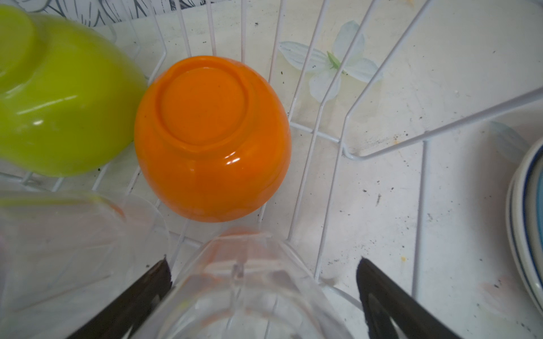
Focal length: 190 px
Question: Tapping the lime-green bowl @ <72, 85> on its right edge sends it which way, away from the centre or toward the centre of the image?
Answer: Away from the centre.

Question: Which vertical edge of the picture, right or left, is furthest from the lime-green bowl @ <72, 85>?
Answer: Right.

